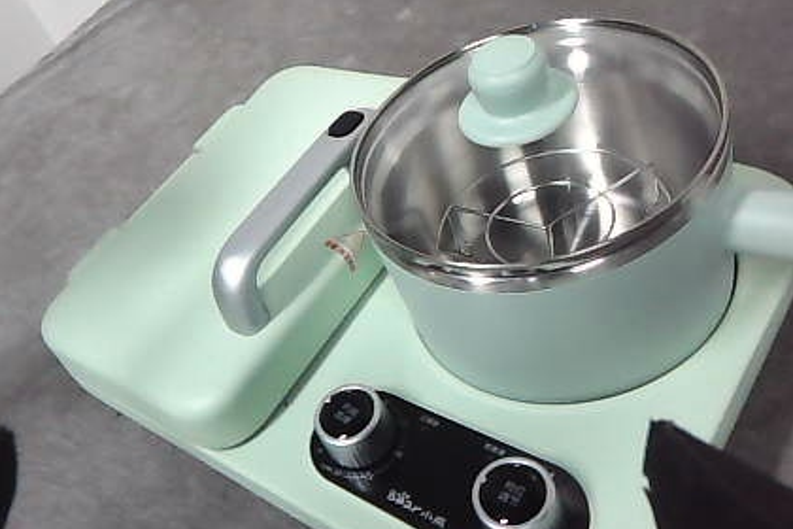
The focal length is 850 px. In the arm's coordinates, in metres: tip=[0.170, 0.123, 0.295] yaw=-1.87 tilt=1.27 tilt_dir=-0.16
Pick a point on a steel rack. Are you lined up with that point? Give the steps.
Steel rack: pixel (540, 218)
Where the gripper would land, going straight down: below the picture
Gap right in the picture ≈ 0.036 m
Gap up in the picture ≈ 0.218 m
Picture right, in the arm's axes = (cos(yaw), sin(yaw)) = (cos(-1.87), sin(-1.87)) = (-0.295, -0.956)
Picture up, in the arm's axes = (-sin(yaw), cos(yaw)) = (0.956, -0.295)
Move = gap right × picture right + gap up × picture up = 0.036 × (-0.295, -0.956) + 0.218 × (0.956, -0.295) = (0.198, -0.099) m
Goal = tip + move = (0.170, 0.123) + (0.198, -0.099) = (0.368, 0.024) m
Length of the move = √(0.198² + (-0.099)²) = 0.221 m
Lined up (within 0.02 m)? 0.221 ≥ 0.02, so no
